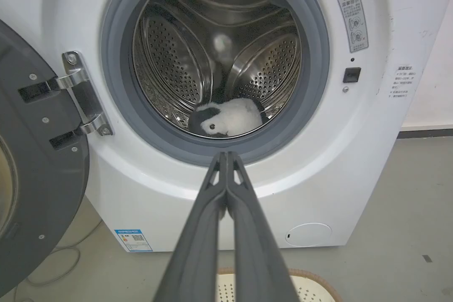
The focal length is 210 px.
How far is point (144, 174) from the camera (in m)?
0.423
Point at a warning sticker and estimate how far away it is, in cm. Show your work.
Pixel: (356, 30)
Opposite edges: (345, 26), (365, 21)
Span in pixels = sqrt((365 - 345)**2 + (26 - 21)**2) = 21 px
True span ~ 2.7 cm
Depth = focal length * true span / span in pixels = 210 * 2.7 / 21 = 27.0 cm
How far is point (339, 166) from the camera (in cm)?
38.1
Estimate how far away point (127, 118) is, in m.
0.353
